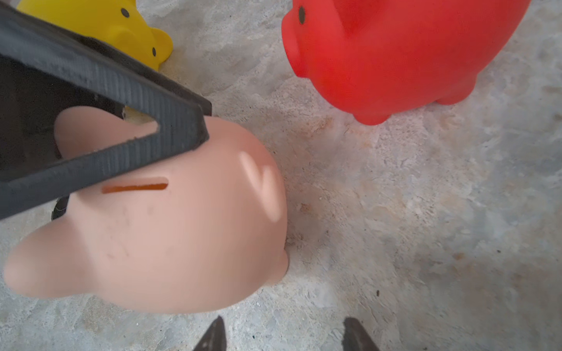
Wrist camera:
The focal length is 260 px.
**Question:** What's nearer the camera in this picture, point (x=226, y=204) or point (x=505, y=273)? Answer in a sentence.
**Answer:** The closer one is point (x=226, y=204).

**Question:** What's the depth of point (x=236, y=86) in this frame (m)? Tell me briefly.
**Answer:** 0.252 m.

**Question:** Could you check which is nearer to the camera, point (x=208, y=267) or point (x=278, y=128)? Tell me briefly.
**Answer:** Point (x=208, y=267), it seems.

